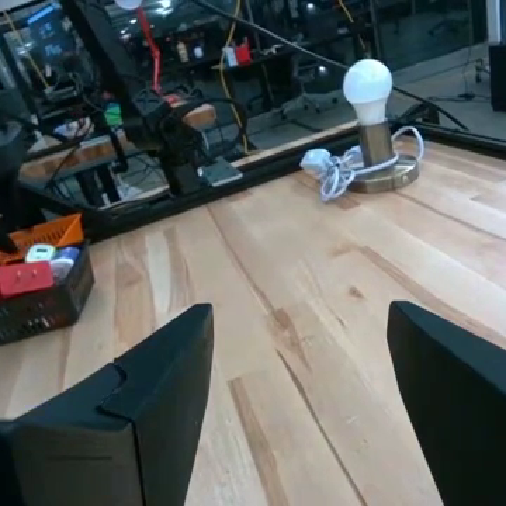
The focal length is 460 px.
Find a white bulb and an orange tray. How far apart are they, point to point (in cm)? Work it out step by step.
White bulb: pixel (368, 76), depth ≈ 57.2 cm
Orange tray: pixel (59, 232), depth ≈ 62.2 cm
Difference across the image ≈ 45.2 cm
Depth difference = 62.2 - 57.2 = 5.0 cm
Distance = √(difference across the image² + depth difference²) = √(45.2² + 5.0²) = 45.5 cm
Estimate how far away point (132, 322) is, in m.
0.45
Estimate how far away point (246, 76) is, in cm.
399.2
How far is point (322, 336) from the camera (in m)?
0.35
